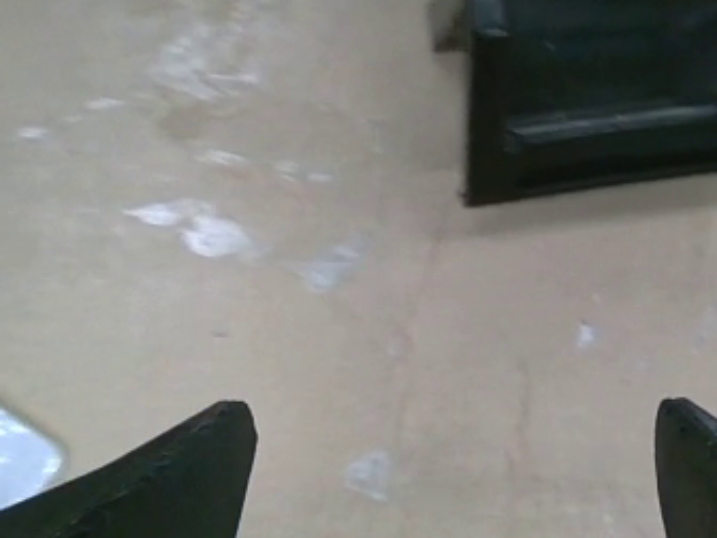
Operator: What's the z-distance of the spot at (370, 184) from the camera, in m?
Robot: 0.268 metres.
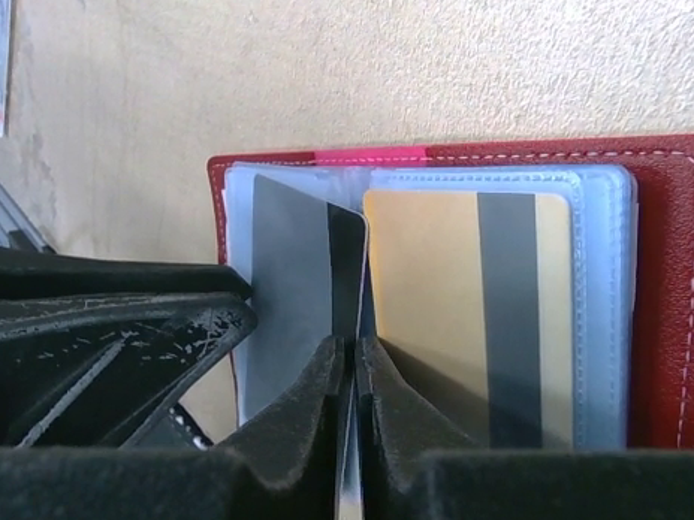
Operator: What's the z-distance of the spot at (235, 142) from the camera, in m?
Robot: 0.195 metres.
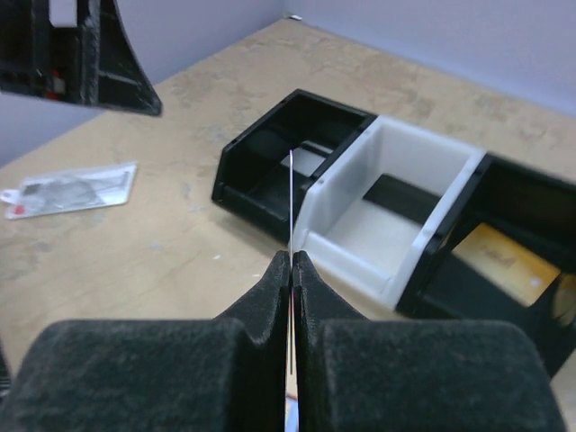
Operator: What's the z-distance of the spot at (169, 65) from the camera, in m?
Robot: 0.696 metres.
